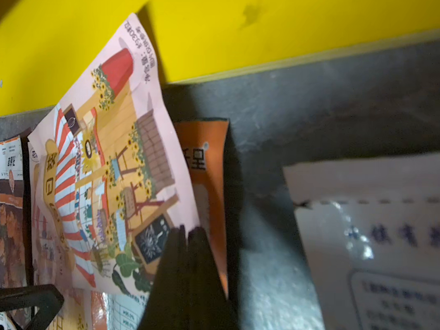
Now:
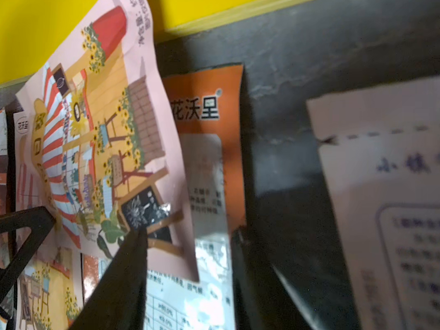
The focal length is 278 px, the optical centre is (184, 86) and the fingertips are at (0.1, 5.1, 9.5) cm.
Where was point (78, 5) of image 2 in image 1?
[85, 50]
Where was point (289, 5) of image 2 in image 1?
[268, 69]
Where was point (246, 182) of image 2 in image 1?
[229, 233]
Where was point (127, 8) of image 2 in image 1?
[133, 49]
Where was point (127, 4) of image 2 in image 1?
[133, 46]
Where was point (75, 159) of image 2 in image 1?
[88, 195]
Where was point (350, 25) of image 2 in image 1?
[323, 94]
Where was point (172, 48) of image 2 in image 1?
[169, 95]
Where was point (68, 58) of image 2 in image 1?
[79, 98]
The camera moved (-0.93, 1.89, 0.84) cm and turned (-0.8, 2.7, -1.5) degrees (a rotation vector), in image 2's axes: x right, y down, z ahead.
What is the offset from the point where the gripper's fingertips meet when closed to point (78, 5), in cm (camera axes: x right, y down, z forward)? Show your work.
Same point in image 1: (85, 50)
Lens distortion: small, but non-square pixels can throw off triangulation
Depth by eye: about 17.0 cm
Right of the camera: about -6.5 cm
Down from the camera: about -4.6 cm
Offset = (right, down, depth) - fingertips = (-6.5, -4.6, 17.0) - (0.1, 5.1, 9.5) = (-6.6, -9.7, 7.5) cm
Between the fingers? no
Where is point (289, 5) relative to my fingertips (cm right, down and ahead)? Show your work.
Same point in image 1: (268, 69)
Lens distortion: small
Without the rotation = (268, 69) rotated by (0.8, -2.7, 1.5) degrees = (254, 67)
Disparity in y = 67 - 5 = 62 px
Pixels from centre = 67 - 86 = -19 px
Depth = (focal length * move down - pixels from centre * move ahead) / disparity = (278 * 1.89 - (-19) * 0.84) / 62 = (525.42 - (-15.96)) / 62 = 541.38 / 62 = 8.7 cm
Right of the camera = (x - centre x) * depth / focal length = (289 - 184) * 8.7 / 278 = 3.3 cm
Down from the camera = (y - centre y) * depth / focal length = (5 - 86) * 8.7 / 278 = -2.5 cm
Offset = (right, down, depth) - fingertips = (3.3, -2.5, 8.7) - (0.1, 5.1, 9.5) = (3.2, -7.6, -0.8) cm
Between the fingers? no
